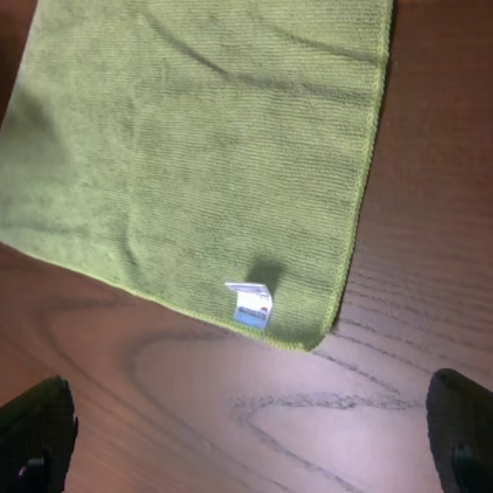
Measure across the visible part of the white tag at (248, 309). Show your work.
Physical size ≈ 2.4 cm
Edge pixels: (248, 284), (248, 325)
Apparent size = 325 − 284 = 41 px
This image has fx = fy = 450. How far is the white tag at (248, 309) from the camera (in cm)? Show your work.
Depth = focal length × physical size / apparent size = 450 × 2.4 / 41 = 26.3 cm
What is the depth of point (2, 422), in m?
0.07
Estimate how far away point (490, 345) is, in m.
0.19
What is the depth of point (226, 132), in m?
0.24
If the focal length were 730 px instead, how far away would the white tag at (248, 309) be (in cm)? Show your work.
Depth = focal length × physical size / apparent size = 730 × 2.4 / 41 = 42.7 cm
